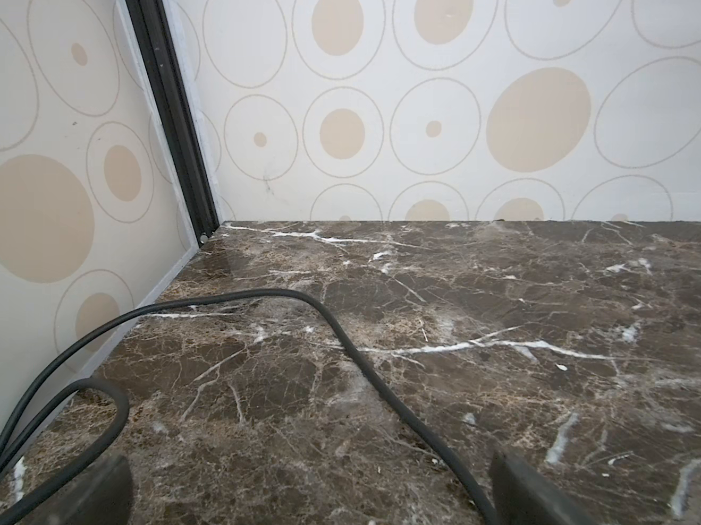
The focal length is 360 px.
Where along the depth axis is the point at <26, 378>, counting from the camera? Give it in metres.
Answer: ~0.272 metres
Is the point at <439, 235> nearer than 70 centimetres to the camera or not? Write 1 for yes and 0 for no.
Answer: 1
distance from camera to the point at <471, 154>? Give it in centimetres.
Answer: ~46.2 centimetres
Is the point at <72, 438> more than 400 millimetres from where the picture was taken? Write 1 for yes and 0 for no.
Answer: 0
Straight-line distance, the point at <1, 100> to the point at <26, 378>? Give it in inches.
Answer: ~8.4 inches
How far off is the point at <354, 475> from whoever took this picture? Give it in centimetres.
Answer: ~20.7 centimetres
